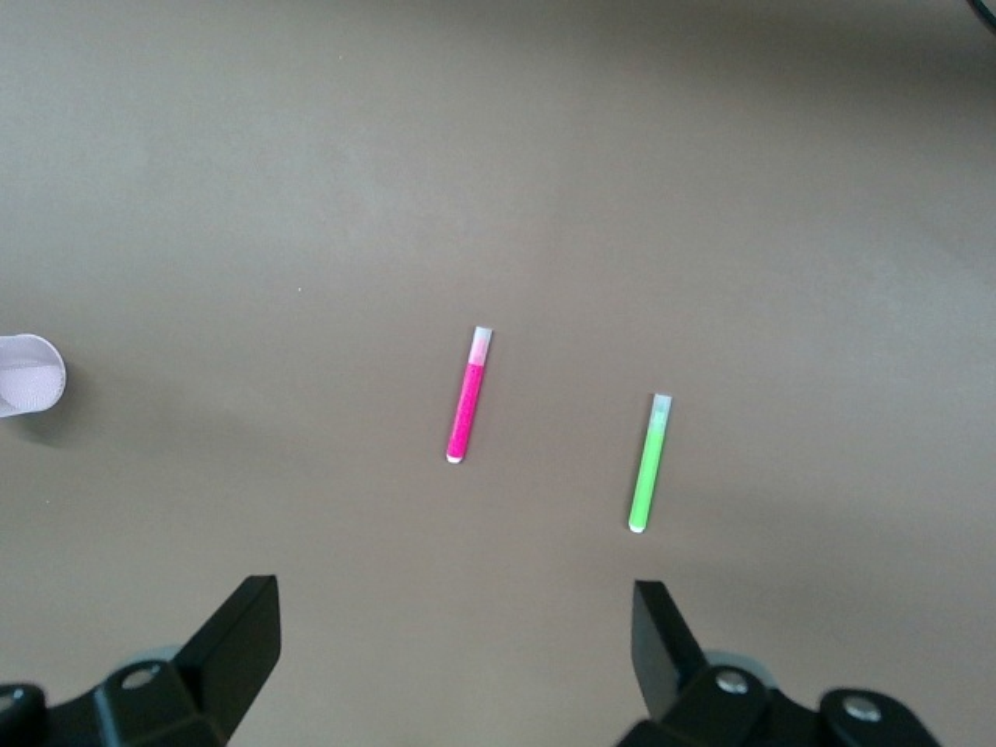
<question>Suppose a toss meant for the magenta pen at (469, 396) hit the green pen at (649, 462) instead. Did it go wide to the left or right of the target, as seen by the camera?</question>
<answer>right</answer>
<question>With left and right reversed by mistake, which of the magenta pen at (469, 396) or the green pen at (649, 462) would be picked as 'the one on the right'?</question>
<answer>the magenta pen</answer>
